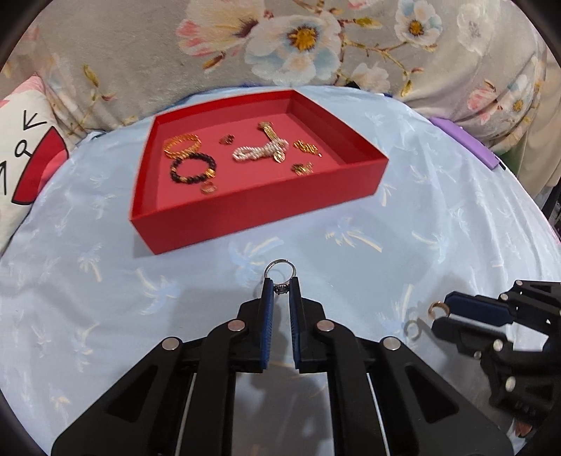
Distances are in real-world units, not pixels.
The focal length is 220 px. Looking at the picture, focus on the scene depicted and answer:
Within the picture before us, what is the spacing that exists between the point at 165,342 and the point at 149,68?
1.647 ft

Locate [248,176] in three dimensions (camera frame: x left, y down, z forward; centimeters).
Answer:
(3.7, -5.9, 23.9)

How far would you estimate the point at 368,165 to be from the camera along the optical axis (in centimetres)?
18.5

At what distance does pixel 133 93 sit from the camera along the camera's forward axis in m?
0.327

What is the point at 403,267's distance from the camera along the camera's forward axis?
0.166 meters

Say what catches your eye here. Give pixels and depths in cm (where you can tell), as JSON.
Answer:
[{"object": "gold chain bangle", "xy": [182, 146]}, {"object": "shallow red cardboard tray", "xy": [245, 213], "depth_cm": 17.4}, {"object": "worktop", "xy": [438, 224], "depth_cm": 20.2}, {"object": "thin silver ring", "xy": [279, 272]}]

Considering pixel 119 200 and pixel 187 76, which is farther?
pixel 187 76

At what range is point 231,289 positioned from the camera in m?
0.153

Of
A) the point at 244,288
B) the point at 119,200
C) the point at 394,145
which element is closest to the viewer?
the point at 244,288

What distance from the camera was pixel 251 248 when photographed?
17.8 cm

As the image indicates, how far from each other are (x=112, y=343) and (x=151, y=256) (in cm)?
8.6

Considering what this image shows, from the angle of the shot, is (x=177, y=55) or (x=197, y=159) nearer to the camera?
(x=197, y=159)

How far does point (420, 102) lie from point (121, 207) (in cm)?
73.5

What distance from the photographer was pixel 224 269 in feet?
0.537

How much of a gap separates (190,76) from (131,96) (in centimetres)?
14.7

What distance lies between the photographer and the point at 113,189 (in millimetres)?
227

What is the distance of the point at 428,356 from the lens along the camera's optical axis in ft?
0.370

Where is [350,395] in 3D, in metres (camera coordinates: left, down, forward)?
(-0.019, 0.046, 0.044)
